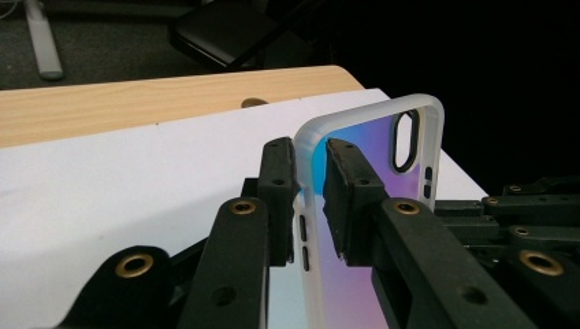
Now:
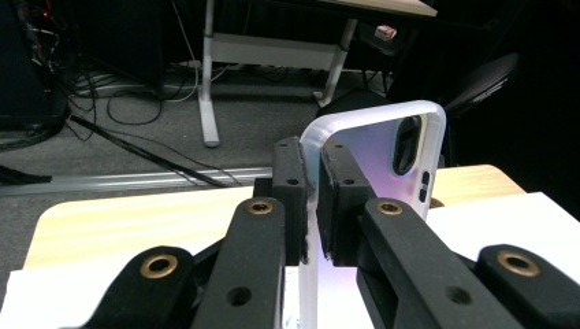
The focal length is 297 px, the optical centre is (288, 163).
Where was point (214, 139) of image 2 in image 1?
[54, 69]
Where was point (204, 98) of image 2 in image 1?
[34, 15]
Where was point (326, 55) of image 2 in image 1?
out of view
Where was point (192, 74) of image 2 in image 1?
out of view
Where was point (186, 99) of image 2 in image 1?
[7, 17]
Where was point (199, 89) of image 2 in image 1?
[25, 4]
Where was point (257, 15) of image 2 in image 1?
out of view
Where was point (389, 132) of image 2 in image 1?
moved
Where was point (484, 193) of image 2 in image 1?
[323, 93]
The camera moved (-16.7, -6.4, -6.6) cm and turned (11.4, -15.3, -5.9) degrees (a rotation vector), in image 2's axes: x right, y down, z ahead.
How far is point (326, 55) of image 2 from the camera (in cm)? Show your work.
Same point in image 1: out of view, so can't triangulate
Depth by eye ~ 167.9 cm
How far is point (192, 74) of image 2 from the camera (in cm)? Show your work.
Same point in image 1: out of view, so can't triangulate
Depth by eye ~ 182.0 cm
